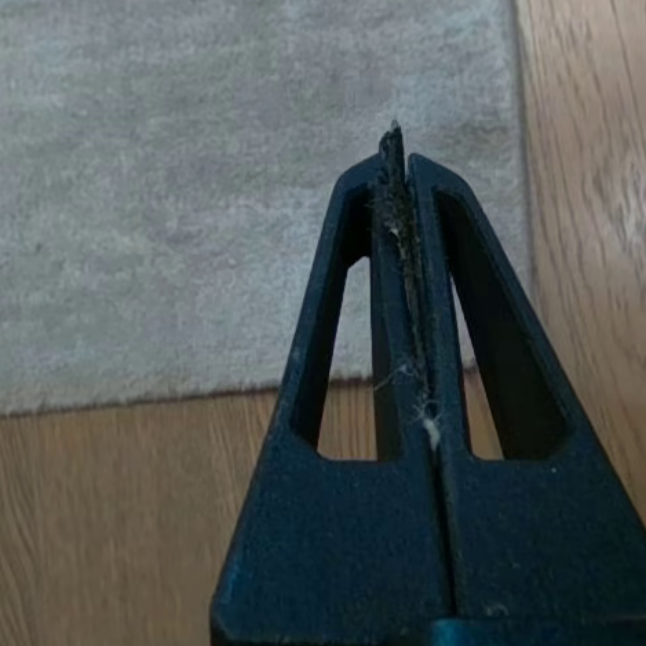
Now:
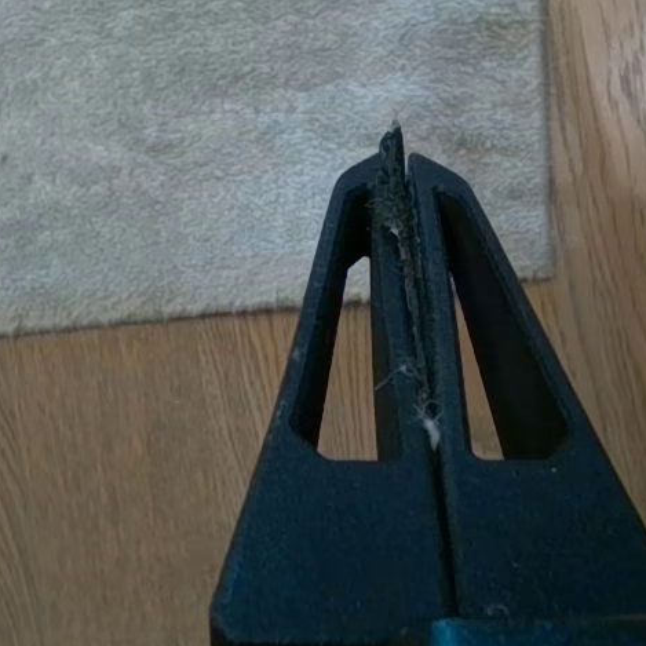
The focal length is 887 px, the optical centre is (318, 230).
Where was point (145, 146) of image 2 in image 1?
[166, 237]
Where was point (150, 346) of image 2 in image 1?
[164, 423]
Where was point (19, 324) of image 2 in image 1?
[43, 401]
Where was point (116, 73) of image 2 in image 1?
[143, 172]
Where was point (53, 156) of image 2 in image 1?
[82, 245]
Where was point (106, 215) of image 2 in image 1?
[129, 299]
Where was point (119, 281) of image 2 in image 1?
[137, 361]
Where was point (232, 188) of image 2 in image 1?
[244, 274]
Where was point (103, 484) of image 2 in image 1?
[114, 559]
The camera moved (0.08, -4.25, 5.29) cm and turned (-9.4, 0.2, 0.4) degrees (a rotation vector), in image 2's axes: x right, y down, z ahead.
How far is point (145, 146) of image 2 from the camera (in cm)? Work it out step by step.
Match in image 1: (166, 237)
Lens distortion: small
Corrected for the turn = (166, 237) rotated by (9.4, -0.2, -0.4) degrees = (160, 91)
Parallax in y = 91 - 146 = -55 px
Pixels from centre = 91 - 230 = -139 px
Depth = (focal length · move down - pixels from centre · move ahead) / parallax = (887 · (-4.25) - (-139) · 5.29) / (-55) = (-3769.75 - (-735.31)) / (-55) = -3034.44 / (-55) = 55.2 cm
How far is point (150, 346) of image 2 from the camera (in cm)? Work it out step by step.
Match in image 1: (164, 423)
Lens distortion: small
Corrected for the turn = (164, 423) rotated by (9.4, -0.2, -0.4) degrees = (165, 276)
Parallax in y = 276 - 346 = -70 px
Pixels from centre = 276 - 230 = 46 px
Depth = (focal length · move down - pixels from centre · move ahead) / parallax = (887 · (-4.25) - 46 · 5.29) / (-70) = (-3769.75 - 243.34) / (-70) = -4013.09 / (-70) = 57.3 cm
